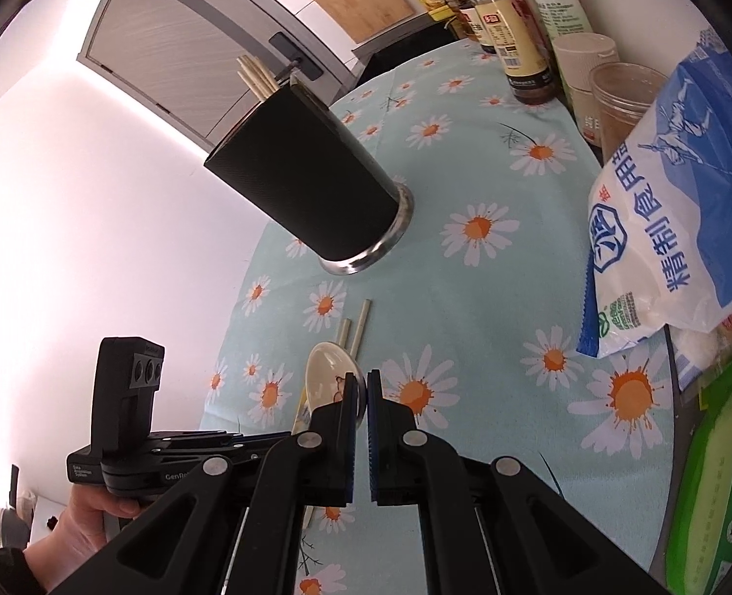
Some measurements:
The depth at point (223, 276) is 151.8 centimeters.
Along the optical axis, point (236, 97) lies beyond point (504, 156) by 87.0 centimeters.
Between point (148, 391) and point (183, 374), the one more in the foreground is point (148, 391).
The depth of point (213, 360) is 141.0 centimeters.
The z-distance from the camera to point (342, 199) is 23.1 centimeters.
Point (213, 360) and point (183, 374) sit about 18.9 centimeters from each other.
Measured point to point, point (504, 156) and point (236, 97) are 141.3 centimeters apart.
